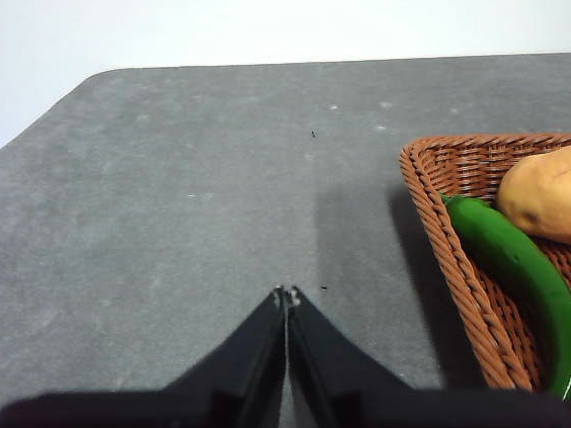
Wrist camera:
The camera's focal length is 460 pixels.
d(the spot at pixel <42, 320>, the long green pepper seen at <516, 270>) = 29cm.
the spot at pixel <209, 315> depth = 29cm.
